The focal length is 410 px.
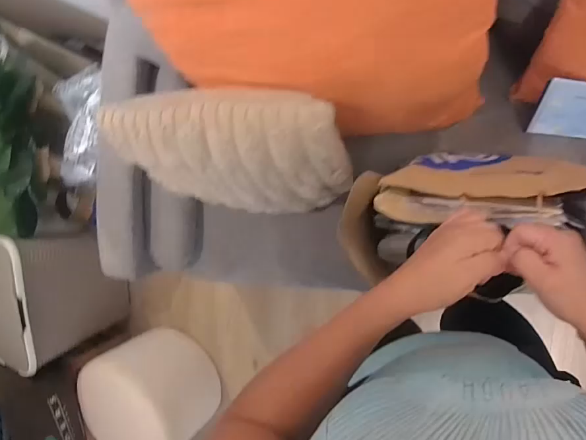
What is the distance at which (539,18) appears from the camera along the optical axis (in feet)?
1.883

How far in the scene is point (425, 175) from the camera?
0.459 metres

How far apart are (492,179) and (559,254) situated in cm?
17.6

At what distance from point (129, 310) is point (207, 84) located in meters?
1.192

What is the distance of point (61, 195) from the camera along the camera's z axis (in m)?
1.509

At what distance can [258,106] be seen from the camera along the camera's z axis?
0.540 metres

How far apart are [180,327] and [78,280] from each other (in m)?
0.461

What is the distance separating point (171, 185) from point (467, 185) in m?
0.511

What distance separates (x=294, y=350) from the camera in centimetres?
35.4

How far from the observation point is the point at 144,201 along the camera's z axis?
3.005ft

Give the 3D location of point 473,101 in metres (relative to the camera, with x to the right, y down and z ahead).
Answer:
(0.341, -0.235, 0.708)

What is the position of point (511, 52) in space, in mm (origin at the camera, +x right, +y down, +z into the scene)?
(430, -349, 689)

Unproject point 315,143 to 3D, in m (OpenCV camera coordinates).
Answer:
(0.029, -0.104, 0.551)

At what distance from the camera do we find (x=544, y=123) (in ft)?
2.154

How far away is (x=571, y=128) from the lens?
0.641 metres

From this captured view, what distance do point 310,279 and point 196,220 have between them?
30.8cm

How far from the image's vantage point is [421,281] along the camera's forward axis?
31.5 centimetres
